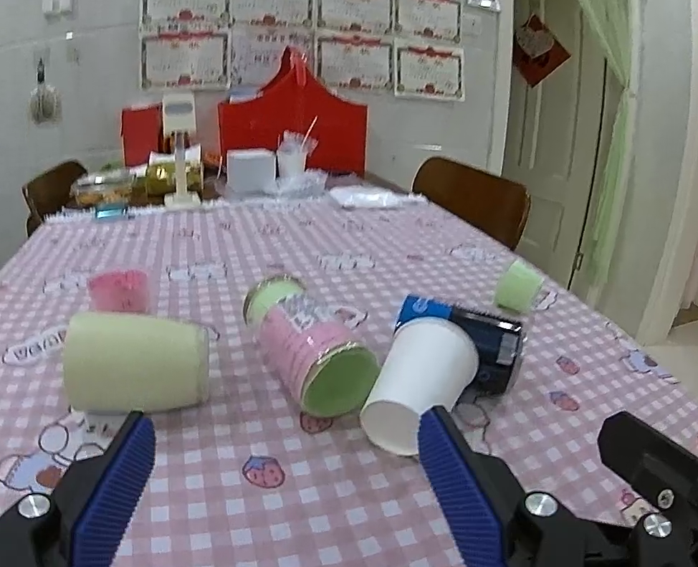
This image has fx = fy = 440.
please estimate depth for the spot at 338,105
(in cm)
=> 116.4
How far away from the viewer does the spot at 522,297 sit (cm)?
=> 50.2
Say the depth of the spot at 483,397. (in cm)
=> 37.1
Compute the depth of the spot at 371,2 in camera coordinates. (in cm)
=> 125.5
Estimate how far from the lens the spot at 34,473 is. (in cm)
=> 22.8
